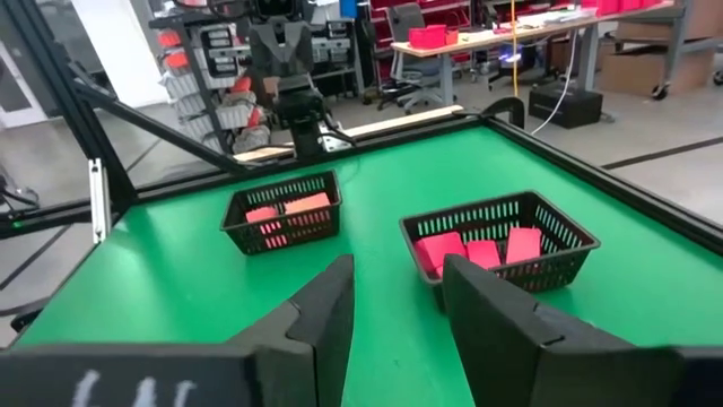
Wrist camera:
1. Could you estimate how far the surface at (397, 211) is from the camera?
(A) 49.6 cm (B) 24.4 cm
A
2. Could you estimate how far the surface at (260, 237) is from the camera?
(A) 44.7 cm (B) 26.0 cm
A
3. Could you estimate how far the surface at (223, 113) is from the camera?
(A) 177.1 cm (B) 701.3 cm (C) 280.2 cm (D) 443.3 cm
C
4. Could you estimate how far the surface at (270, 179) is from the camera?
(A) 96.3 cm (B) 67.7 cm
B
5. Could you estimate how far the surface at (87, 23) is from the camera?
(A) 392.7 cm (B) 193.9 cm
A
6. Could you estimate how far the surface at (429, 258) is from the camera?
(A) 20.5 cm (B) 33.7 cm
B
